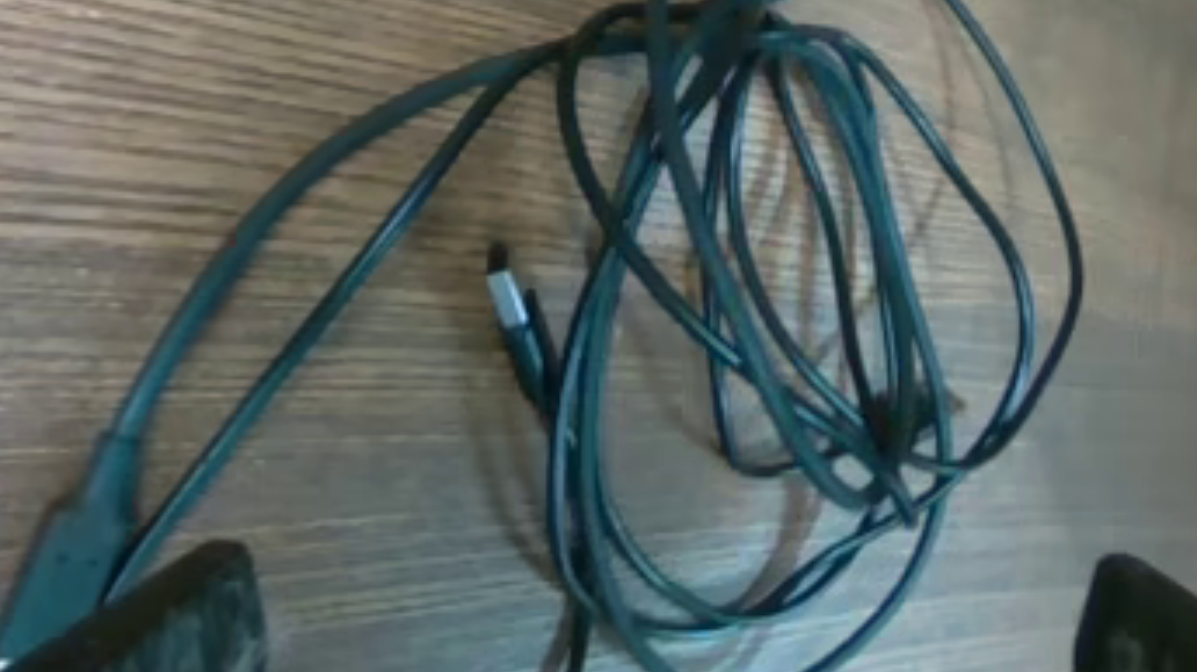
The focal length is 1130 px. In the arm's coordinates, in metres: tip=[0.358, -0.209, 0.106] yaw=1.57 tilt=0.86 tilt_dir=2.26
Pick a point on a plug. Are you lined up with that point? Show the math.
Plug: at (81, 537)
Where the gripper would land if it went straight down: (188, 436)
Offset right in the image ~ -0.016 m
Offset up in the image ~ -0.014 m
Image right, in the arm's axes = (cos(yaw), sin(yaw)) = (cos(1.57), sin(1.57)) = (0.001, 1.000)
Image up, in the arm's axes = (-sin(yaw), cos(yaw)) = (-1.000, 0.001)
Move = offset right * image right + offset up * image up = -0.016 * (0.001, 1.000) + (-0.014) * (-1.000, 0.001) = (0.014, -0.016) m
Goal = tip + move = (0.358, -0.209) + (0.014, -0.016) = (0.372, -0.225) m
Distance to move = sqrt(0.014**2 + (-0.016)**2) = 0.021 m
Lined up (within 0.02 m)? 0.021 >= 0.02, so no
